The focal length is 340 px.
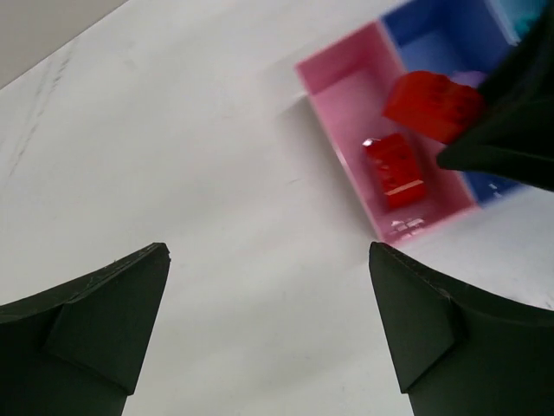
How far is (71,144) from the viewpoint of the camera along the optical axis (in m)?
0.398

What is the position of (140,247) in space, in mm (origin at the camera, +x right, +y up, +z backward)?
(-157, -39, -381)

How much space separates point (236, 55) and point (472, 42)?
0.732 ft

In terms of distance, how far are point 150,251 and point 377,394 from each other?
0.972ft

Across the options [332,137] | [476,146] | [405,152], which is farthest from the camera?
[332,137]

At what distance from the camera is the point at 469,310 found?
2.89 inches

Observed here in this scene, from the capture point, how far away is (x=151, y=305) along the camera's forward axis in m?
0.132

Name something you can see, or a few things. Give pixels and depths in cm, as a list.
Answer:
- pink bin (341, 91): 33.4 cm

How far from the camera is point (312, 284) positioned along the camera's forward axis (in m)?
0.344

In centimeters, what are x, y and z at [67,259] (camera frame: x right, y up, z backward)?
(-25.3, -5.6, -40.0)

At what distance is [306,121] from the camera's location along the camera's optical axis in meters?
0.345

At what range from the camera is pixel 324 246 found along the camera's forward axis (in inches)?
13.44

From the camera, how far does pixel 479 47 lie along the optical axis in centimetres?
27.7

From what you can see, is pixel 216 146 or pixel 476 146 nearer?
pixel 476 146

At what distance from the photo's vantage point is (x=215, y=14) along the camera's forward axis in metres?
0.363

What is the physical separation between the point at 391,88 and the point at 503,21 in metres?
0.090

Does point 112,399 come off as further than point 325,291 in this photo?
No

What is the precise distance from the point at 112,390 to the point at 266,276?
254mm
